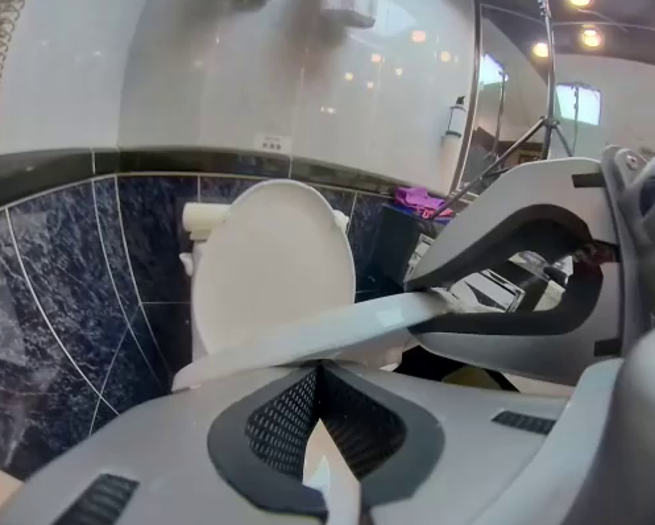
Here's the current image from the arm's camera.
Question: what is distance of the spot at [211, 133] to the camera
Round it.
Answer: 39 cm

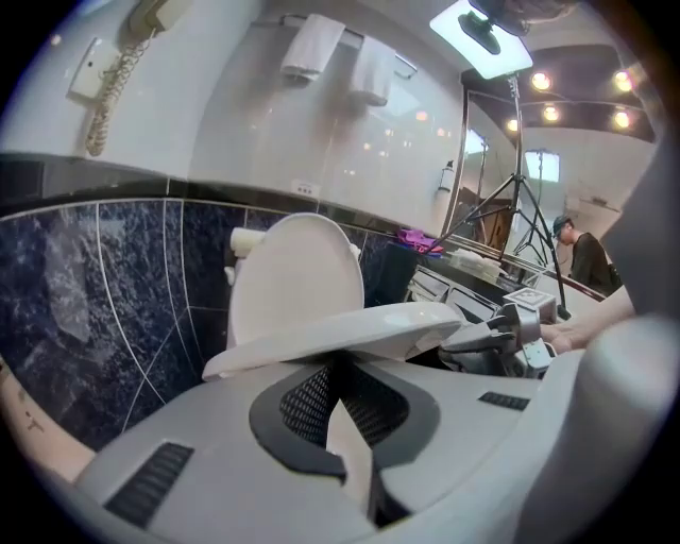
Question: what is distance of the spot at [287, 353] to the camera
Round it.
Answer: 8 cm

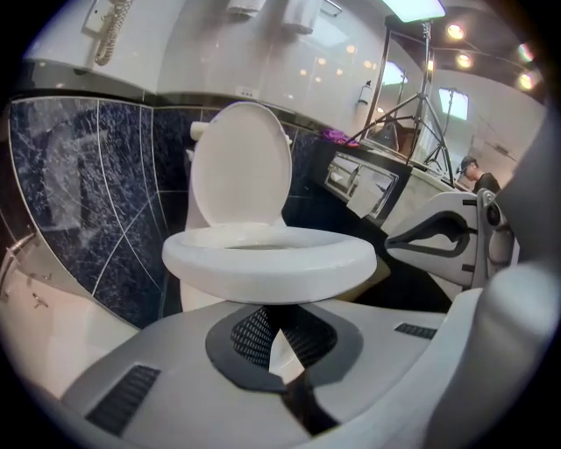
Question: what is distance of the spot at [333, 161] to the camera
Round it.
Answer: 56 cm

